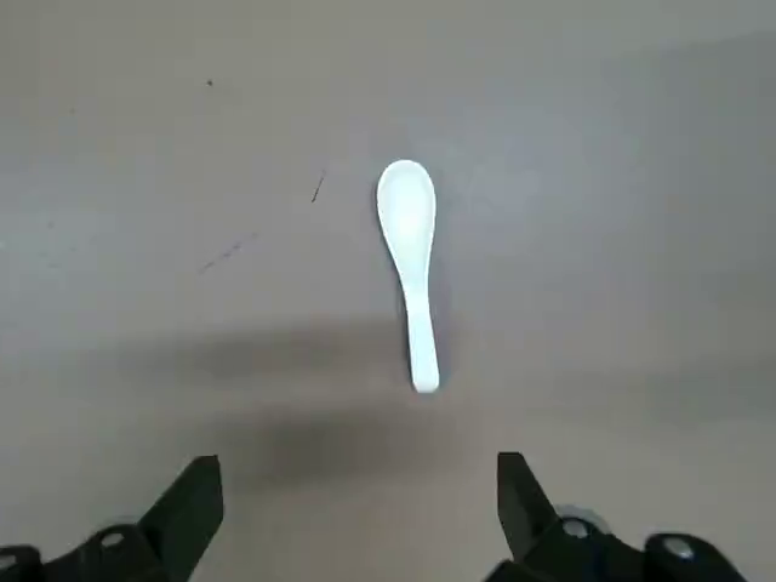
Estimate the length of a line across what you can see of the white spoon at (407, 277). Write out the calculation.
Real size ~ 12.8 cm
Edges: (405, 160), (410, 359)
Size in pixels = sqrt((410 - 405)**2 + (359 - 160)**2) = 199 px
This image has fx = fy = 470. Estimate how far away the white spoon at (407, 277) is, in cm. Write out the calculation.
Depth = focal length * real size / size in pixels = 470 * 12.8 / 199 = 30.2 cm
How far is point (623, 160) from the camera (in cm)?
30.3
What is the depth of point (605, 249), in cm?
30.6
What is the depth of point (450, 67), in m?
0.300
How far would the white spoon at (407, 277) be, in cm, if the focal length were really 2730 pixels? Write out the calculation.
Depth = focal length * real size / size in pixels = 2730 * 12.8 / 199 = 175.6 cm
